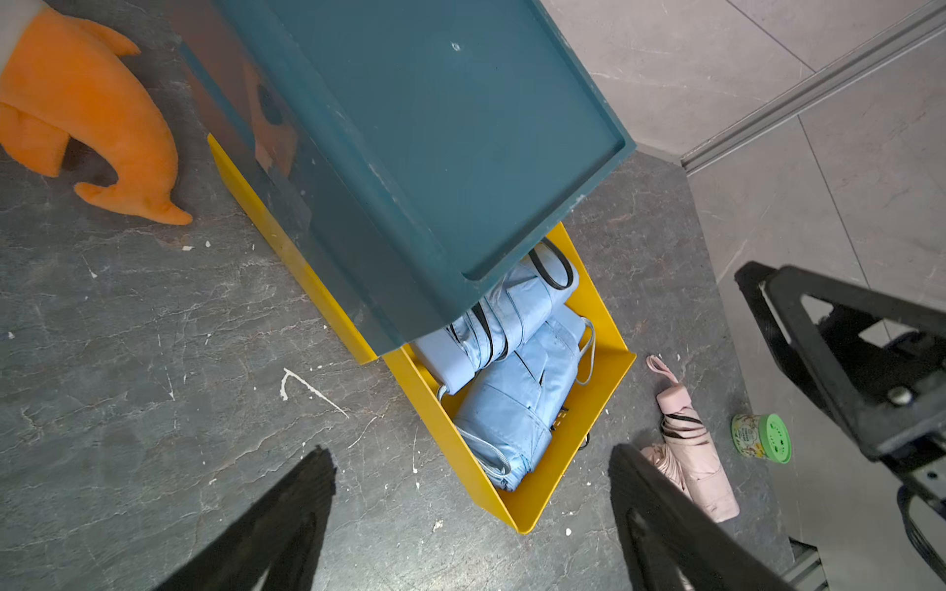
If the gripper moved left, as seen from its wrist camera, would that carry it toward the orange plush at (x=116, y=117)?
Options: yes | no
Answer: yes
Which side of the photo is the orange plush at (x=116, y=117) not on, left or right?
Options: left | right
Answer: right
